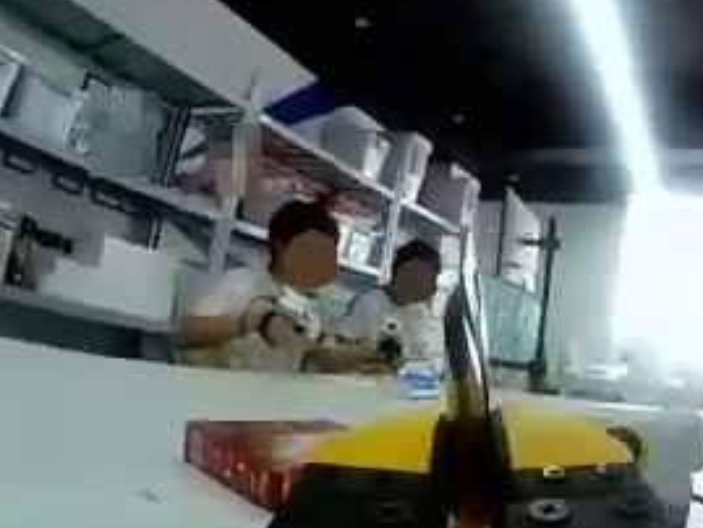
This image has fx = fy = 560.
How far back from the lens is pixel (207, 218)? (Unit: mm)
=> 2668 mm
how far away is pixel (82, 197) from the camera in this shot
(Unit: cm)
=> 272.4 cm
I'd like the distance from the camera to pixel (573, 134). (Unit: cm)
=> 451.5 cm
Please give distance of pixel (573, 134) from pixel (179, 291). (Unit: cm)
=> 386.7 cm
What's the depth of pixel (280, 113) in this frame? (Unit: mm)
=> 4040 mm
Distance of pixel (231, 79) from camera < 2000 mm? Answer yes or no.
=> no
